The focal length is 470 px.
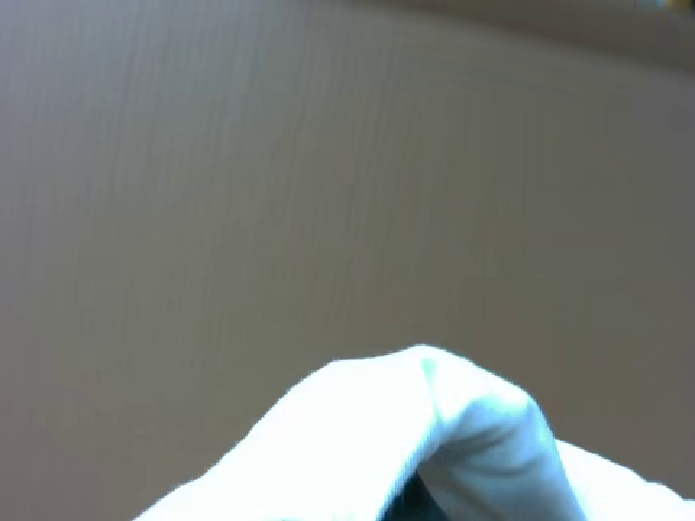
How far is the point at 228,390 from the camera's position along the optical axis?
286mm

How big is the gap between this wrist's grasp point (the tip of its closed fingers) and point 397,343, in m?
0.19

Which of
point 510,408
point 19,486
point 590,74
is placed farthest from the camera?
point 19,486

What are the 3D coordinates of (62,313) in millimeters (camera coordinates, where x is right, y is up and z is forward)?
(-166, -31, 275)

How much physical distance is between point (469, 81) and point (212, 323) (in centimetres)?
20.4

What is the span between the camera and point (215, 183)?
0.27 metres

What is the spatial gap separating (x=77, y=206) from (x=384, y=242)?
176mm

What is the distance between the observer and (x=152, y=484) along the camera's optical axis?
7.1cm

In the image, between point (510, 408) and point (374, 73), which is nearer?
point (510, 408)

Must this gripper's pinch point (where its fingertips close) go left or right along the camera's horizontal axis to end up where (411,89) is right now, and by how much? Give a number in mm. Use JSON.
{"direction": "right", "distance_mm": 36}

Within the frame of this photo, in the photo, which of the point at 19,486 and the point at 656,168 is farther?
the point at 19,486

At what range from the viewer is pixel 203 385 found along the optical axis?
0.28m

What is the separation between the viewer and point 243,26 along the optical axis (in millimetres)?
257

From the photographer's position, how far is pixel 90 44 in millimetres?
256

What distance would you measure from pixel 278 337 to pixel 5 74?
0.21m

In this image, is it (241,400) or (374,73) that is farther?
(241,400)

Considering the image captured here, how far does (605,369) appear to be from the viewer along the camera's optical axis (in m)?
0.29

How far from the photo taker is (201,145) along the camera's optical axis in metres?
0.27

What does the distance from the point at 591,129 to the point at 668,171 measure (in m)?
0.05

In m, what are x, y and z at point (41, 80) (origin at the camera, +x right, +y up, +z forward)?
(-0.167, 0.099, 0.257)

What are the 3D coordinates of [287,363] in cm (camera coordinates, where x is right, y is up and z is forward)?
(-3.6, -6.3, 28.5)

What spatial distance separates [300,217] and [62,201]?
0.13 metres

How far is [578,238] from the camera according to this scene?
27.6 cm

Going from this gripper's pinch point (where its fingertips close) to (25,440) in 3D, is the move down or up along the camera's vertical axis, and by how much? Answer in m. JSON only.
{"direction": "down", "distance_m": 0.076}

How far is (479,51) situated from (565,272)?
139 mm

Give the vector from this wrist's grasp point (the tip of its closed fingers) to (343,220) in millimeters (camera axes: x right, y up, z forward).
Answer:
(-3, 57, 178)

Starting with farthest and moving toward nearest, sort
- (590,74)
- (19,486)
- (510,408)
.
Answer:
1. (19,486)
2. (590,74)
3. (510,408)
